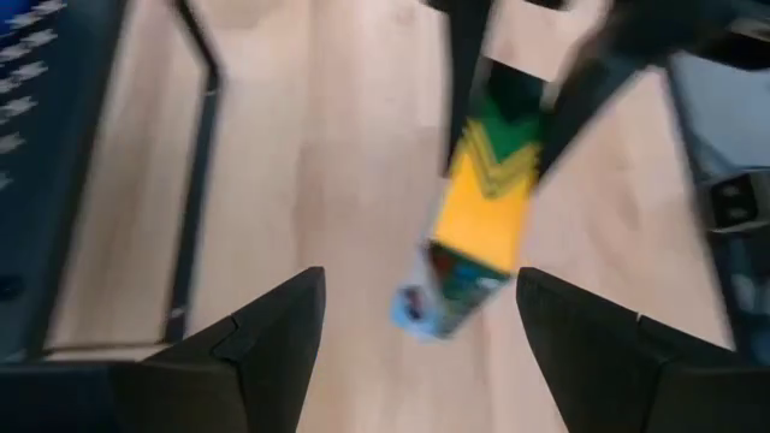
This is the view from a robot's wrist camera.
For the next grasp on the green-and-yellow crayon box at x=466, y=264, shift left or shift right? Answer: right
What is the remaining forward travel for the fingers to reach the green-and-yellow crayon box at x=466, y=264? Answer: 0.5 cm
